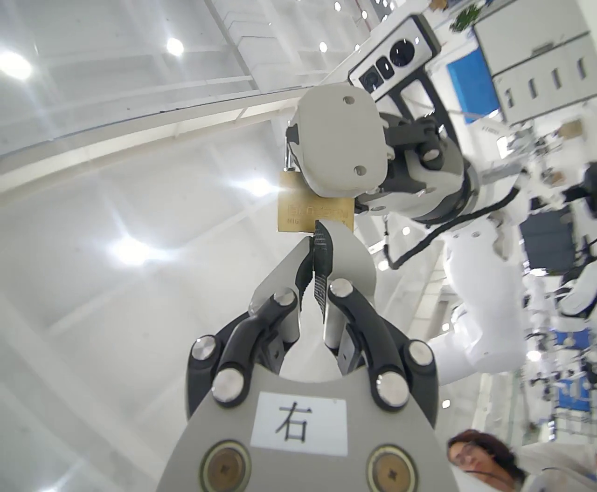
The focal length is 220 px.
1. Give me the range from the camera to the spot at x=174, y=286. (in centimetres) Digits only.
293.2
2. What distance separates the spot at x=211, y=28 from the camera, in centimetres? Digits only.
362.6
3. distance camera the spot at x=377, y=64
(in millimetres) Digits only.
165
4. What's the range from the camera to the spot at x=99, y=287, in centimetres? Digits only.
242.9
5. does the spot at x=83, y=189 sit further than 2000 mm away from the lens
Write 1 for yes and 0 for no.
1
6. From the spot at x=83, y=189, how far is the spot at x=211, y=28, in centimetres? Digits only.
343.7
